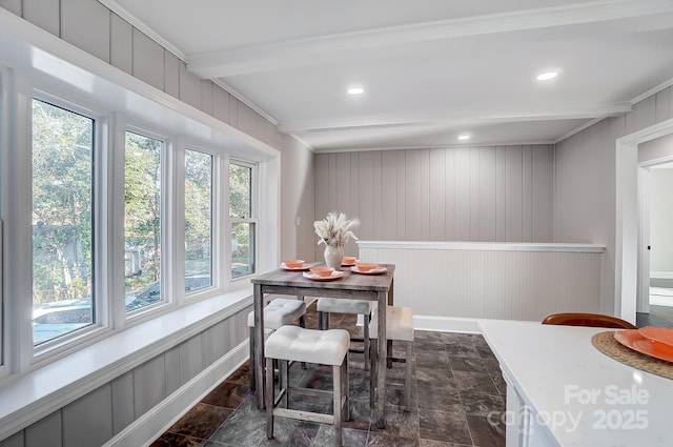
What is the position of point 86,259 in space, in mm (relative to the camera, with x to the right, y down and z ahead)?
(-1476, 211, 1812)

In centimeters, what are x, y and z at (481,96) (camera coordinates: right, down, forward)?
(131, -116, 278)

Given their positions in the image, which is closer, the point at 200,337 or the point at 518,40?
the point at 518,40

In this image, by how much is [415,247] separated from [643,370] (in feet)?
8.80

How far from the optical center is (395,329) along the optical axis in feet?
6.64

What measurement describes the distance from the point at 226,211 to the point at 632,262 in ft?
13.0

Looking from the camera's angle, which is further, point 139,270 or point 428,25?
point 139,270

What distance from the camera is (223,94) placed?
8.21ft

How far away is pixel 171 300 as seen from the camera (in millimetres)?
2441

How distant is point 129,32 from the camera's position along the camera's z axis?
1667 mm

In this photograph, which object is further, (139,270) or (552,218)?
(552,218)

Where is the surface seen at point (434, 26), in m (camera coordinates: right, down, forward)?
(0.55, -1.11, 1.72)

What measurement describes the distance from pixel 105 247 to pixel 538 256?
3.90 meters

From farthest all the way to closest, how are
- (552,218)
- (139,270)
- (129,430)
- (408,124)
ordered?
(552,218) > (408,124) > (139,270) > (129,430)

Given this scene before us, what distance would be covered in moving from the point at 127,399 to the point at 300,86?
2.45 metres

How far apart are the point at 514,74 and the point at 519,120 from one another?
89 cm

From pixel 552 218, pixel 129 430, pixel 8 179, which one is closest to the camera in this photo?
pixel 8 179

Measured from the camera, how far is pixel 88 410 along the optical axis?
4.87ft

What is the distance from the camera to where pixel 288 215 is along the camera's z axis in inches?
153

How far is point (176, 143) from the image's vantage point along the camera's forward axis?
2457 millimetres

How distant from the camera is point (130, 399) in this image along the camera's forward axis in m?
1.70

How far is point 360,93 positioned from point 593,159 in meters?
2.85

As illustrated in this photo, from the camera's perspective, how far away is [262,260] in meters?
3.50
